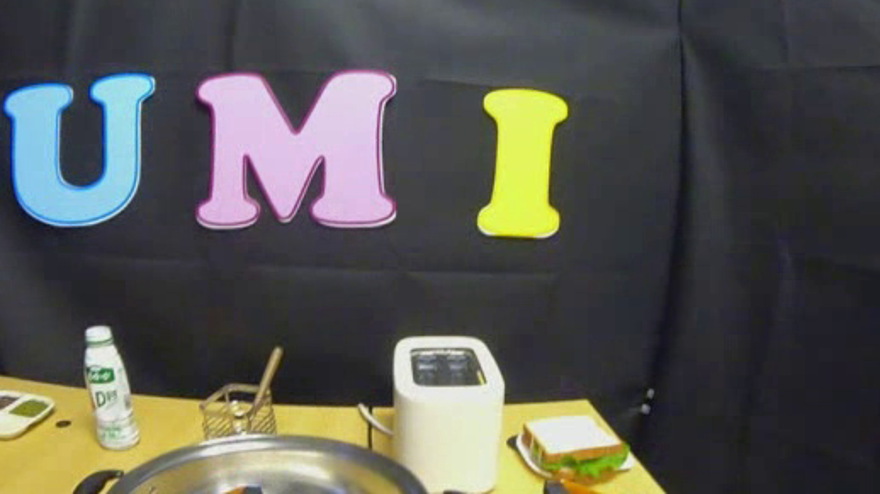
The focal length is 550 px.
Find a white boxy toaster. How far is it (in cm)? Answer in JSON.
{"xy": [445, 415], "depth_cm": 57.8}
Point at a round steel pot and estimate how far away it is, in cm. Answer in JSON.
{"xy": [335, 477], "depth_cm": 50.7}
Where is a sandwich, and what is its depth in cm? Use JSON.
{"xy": [573, 445], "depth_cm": 62.5}
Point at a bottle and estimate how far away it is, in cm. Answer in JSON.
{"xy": [104, 387], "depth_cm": 67.4}
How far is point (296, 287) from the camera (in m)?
1.011
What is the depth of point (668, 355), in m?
1.066
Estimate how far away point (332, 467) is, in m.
0.511
